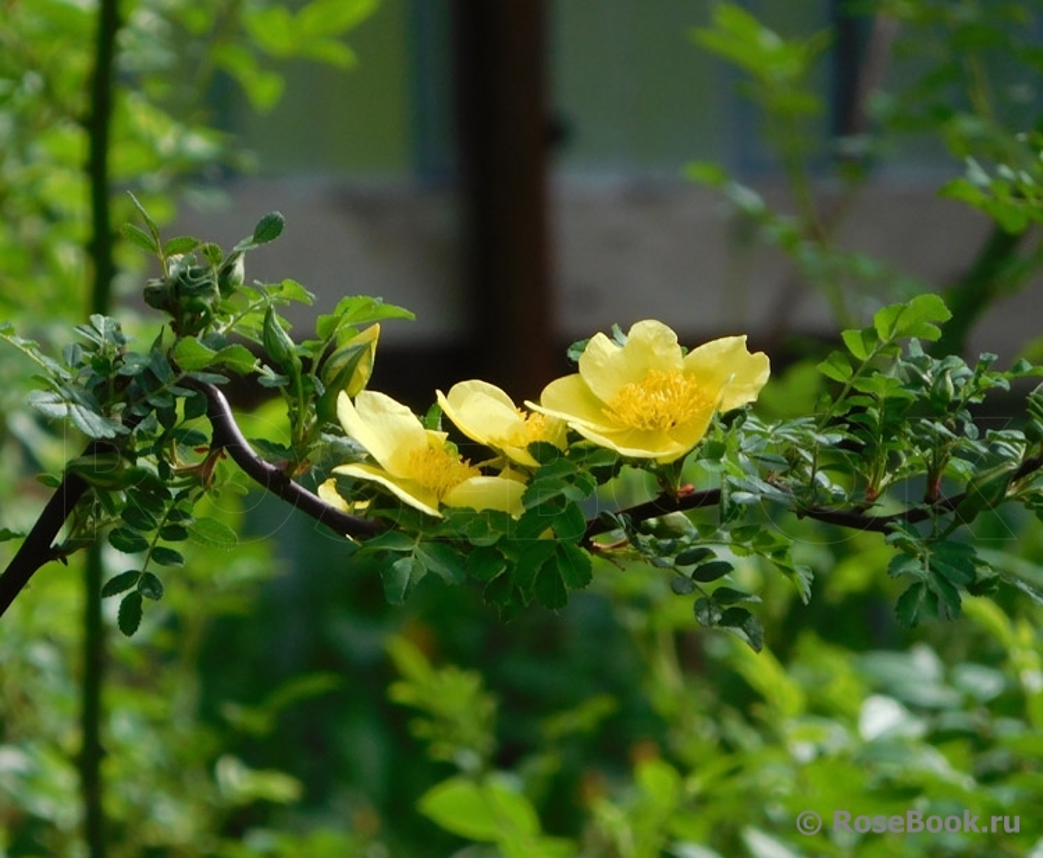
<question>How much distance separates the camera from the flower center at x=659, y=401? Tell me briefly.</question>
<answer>That's 46.0 cm.</answer>
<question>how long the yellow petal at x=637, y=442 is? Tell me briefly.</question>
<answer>I'd say 2.5 cm.</answer>
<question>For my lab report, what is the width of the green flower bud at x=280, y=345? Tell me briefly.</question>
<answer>Roughly 0.6 cm.</answer>
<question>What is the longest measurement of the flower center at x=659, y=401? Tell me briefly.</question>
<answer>Somewhere around 2.2 cm.</answer>
